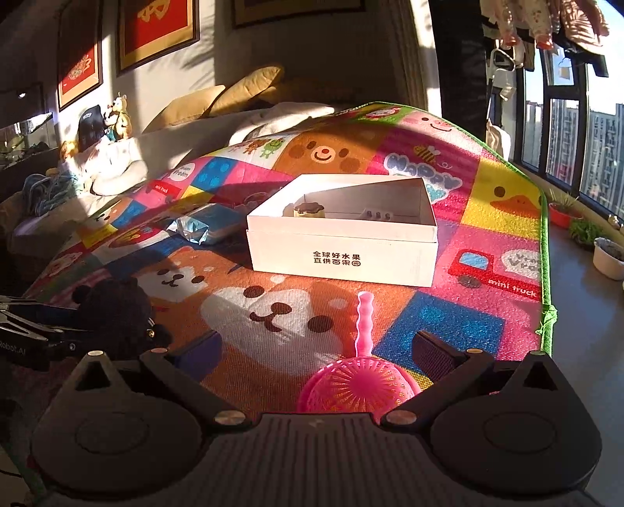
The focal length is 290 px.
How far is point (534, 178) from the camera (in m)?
2.330
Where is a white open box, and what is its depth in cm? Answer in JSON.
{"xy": [343, 249], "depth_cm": 28.8}
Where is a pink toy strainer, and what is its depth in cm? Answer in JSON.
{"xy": [356, 384], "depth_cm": 15.9}
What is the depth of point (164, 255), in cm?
38.9
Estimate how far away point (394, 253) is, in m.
0.275
